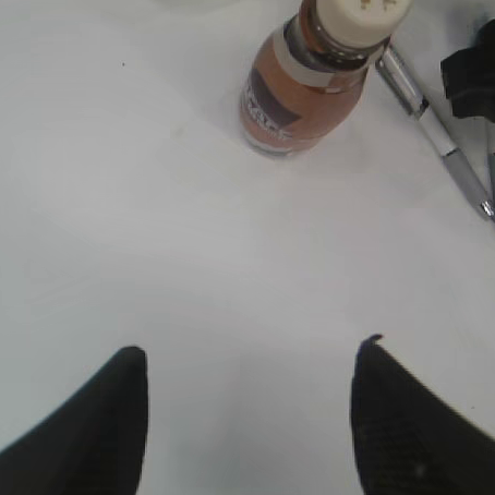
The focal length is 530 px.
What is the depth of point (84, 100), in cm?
33.7
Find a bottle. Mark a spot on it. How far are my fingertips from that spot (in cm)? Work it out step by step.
Where the fingertips would meet: pixel (251, 384), depth ≈ 12.0 cm
Bottle: pixel (303, 86), depth ≈ 24.3 cm
Ahead = object depth - fingertip depth = 24.3 - 12.0 = 12.3 cm
Right of the fingertips ≈ 2.6 cm
Down from the fingertips ≈ -10.2 cm
Distance = √(ahead² + right² + down²) = √(12.3² + 2.6² + (-10.2)²) = 16.2 cm
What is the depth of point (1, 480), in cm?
7.0
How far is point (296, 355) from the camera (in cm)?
34.9
